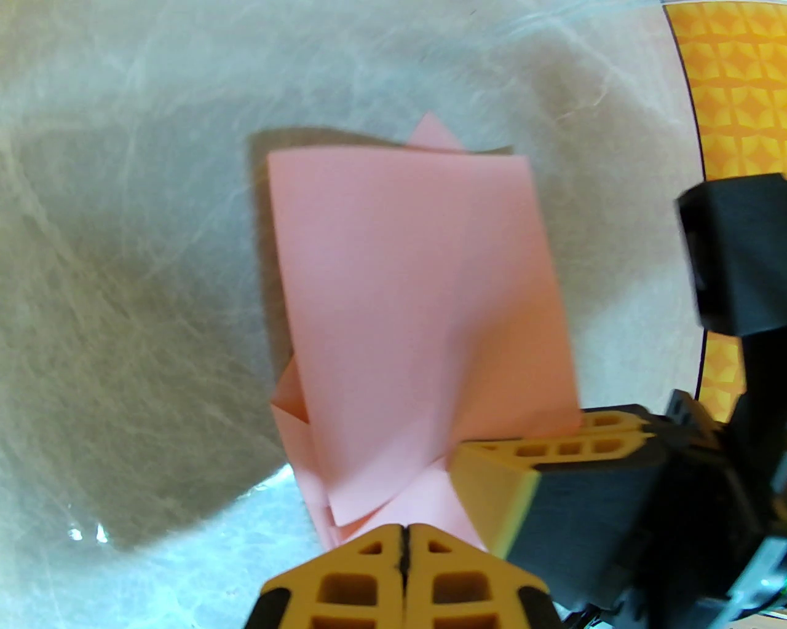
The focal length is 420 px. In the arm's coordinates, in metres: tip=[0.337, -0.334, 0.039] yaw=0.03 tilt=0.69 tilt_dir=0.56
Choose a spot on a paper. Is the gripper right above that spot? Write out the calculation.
Paper: pixel (399, 294)
Spot straight below the gripper: (321, 481)
Gap right in the picture ≈ 0.027 m
Gap up in the picture ≈ 0.051 m
Picture right, in the arm's axes = (cos(yaw), sin(yaw)) = (cos(0.03), sin(0.03)) = (1.000, 0.030)
Picture up, in the arm's axes = (-sin(yaw), cos(yaw)) = (-0.030, 1.000)
Move = gap right × picture right + gap up × picture up = 0.027 × (1.000, 0.030) + 0.051 × (-0.030, 1.000) = (0.025, 0.052) m
New position = tip + move = (0.337, -0.334) + (0.025, 0.052) = (0.362, -0.282) m
Length of the move = √(0.025² + 0.052²) = 0.058 m
Lined up (within 0.02 m)? 0.058 ≥ 0.02, so no
